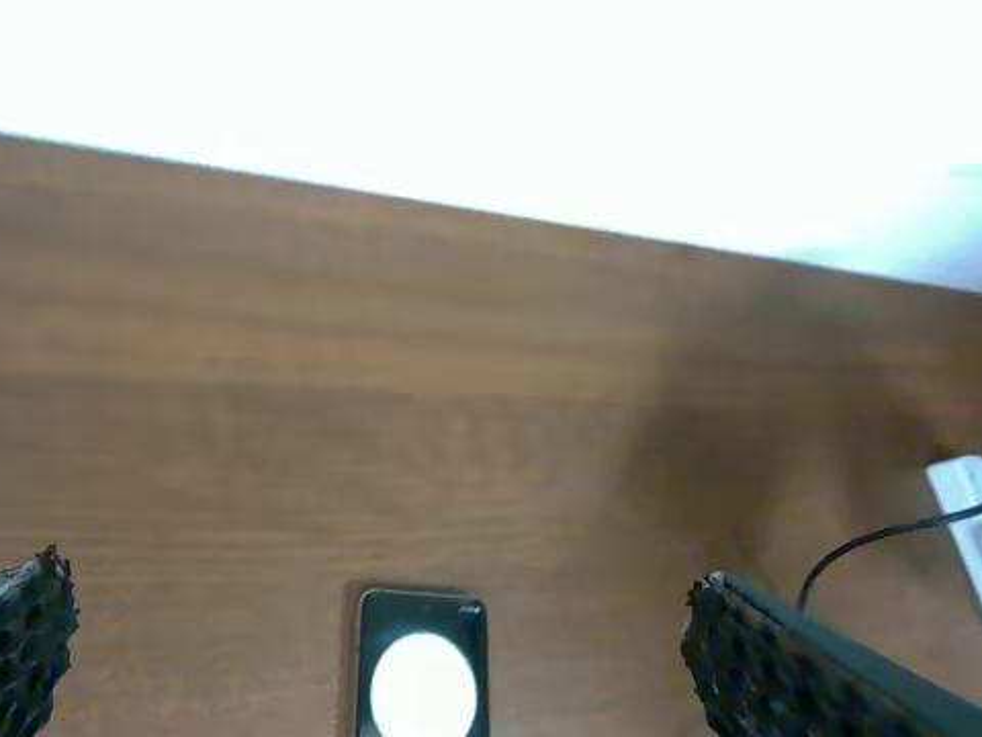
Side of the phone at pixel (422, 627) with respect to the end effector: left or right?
right
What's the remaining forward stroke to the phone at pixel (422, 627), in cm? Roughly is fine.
18
